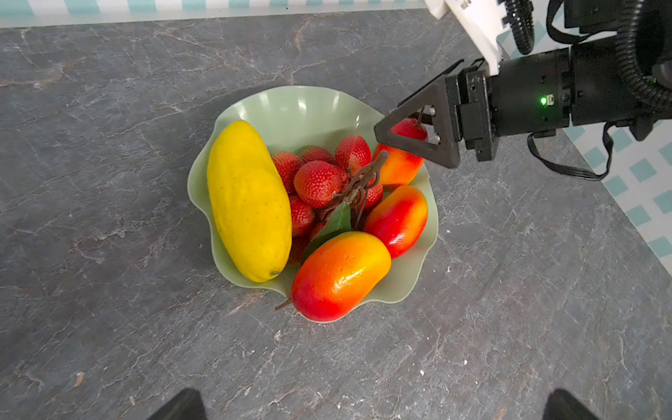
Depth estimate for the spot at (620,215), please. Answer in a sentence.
In this image, the depth of the spot at (620,215) is roughly 532 mm.

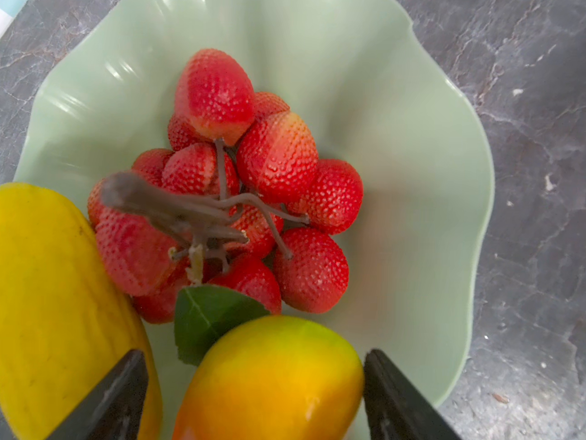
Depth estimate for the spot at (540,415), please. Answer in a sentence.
In this image, the depth of the spot at (540,415) is roughly 167 mm.

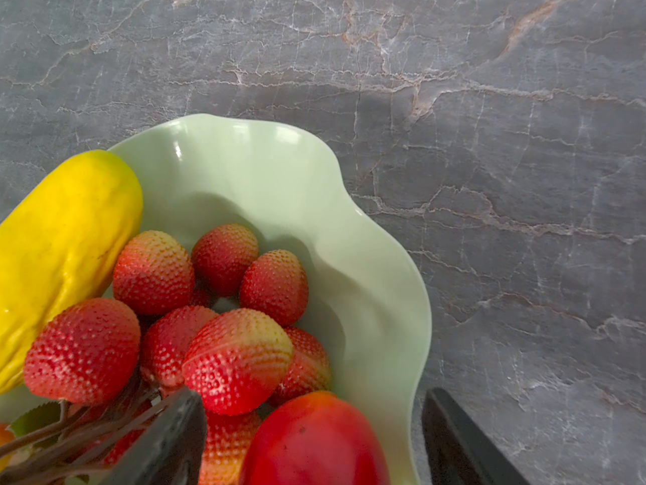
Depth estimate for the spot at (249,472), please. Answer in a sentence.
In this image, the depth of the spot at (249,472) is roughly 96 mm.

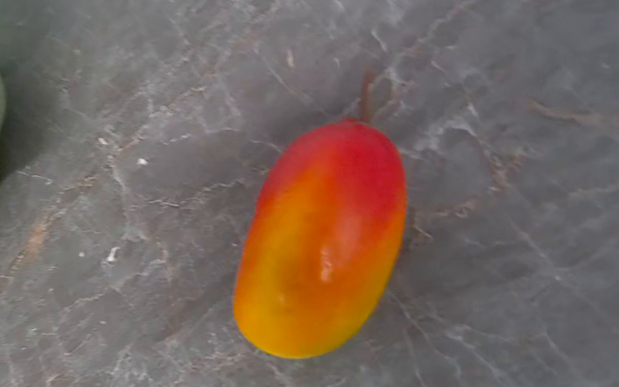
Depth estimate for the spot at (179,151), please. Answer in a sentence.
In this image, the depth of the spot at (179,151) is roughly 215 mm.

